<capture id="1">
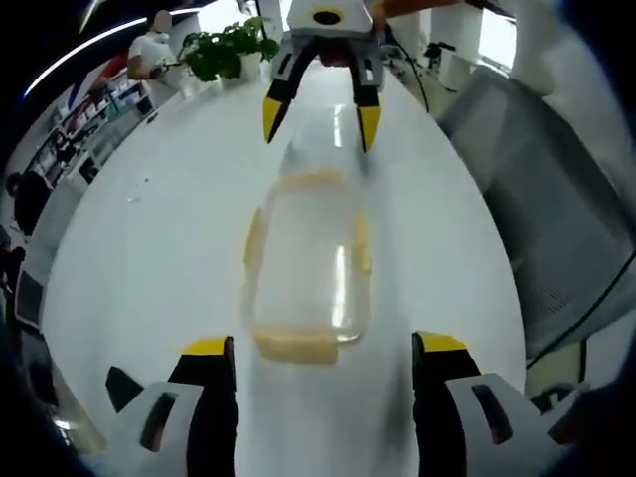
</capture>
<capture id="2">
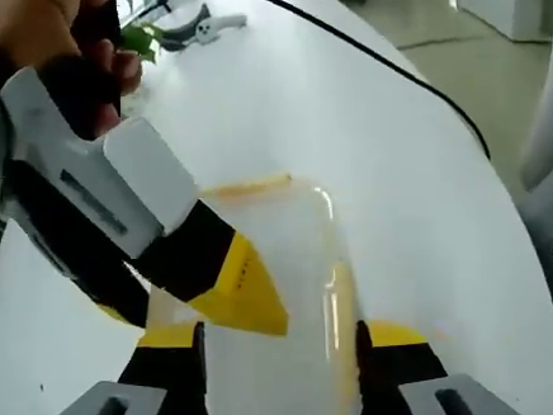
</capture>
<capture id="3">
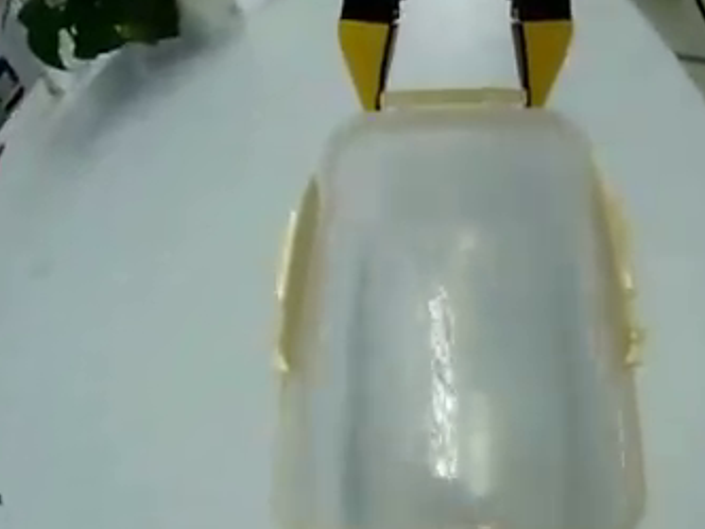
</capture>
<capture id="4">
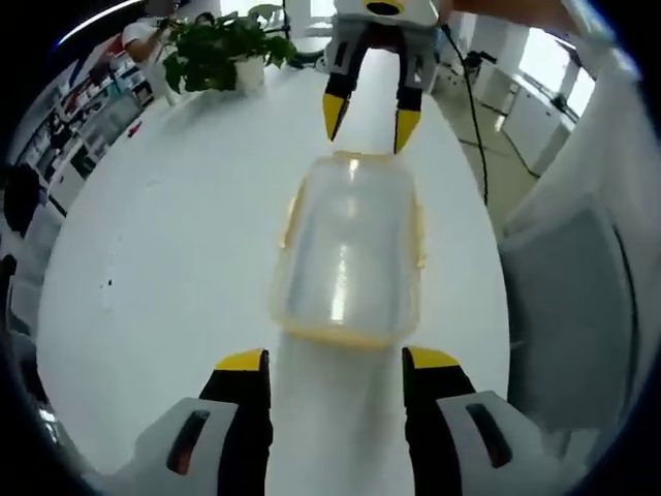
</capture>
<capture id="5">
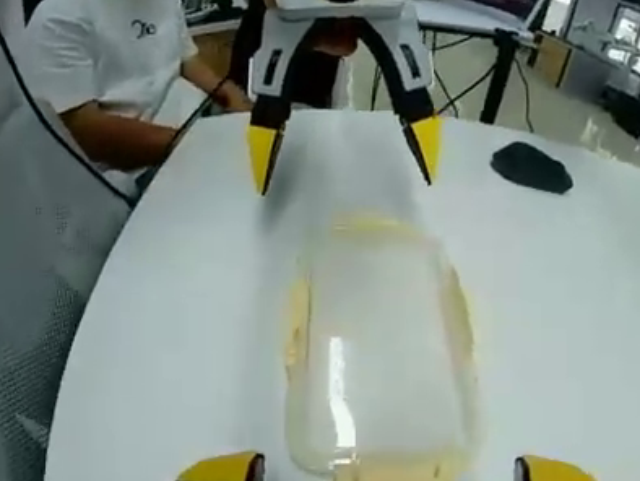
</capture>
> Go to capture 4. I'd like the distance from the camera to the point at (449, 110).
205.5 centimeters
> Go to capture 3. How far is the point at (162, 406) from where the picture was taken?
24.5 centimeters
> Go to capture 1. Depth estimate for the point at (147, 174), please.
33.0 centimeters
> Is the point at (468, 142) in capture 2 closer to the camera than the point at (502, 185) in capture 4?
yep
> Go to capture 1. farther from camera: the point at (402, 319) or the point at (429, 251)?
the point at (429, 251)
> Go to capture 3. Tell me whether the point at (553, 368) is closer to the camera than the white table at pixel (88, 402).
yep
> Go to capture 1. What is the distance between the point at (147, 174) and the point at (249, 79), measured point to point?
51.2 centimeters
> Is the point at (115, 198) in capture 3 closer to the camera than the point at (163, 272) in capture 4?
nope
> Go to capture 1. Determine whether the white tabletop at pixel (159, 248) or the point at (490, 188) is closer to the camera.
the white tabletop at pixel (159, 248)
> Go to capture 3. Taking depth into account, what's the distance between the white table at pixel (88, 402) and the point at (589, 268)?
32.6 centimeters
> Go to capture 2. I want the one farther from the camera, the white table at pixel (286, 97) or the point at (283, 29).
the point at (283, 29)
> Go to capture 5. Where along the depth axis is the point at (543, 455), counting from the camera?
14.0 centimeters
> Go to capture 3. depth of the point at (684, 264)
20.6 centimeters
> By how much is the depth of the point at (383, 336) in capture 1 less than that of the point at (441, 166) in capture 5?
19.7 centimeters
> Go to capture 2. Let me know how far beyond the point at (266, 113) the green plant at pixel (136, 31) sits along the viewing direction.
7.2 centimeters
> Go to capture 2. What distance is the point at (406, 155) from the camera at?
22.5 centimeters
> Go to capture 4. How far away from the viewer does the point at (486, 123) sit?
203.5 centimeters
